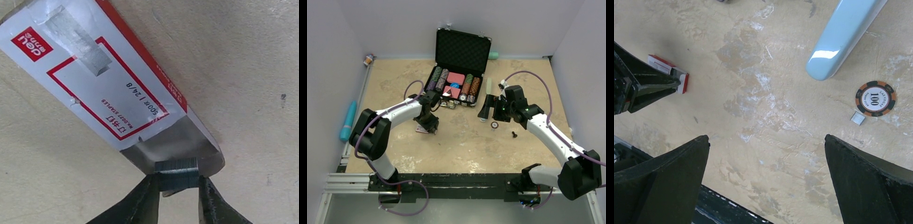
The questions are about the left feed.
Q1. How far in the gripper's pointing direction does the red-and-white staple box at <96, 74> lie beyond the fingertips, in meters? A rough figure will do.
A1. 0.01 meters from the fingertips.

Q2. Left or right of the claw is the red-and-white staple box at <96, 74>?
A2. Left for the red-and-white staple box at <96, 74>.

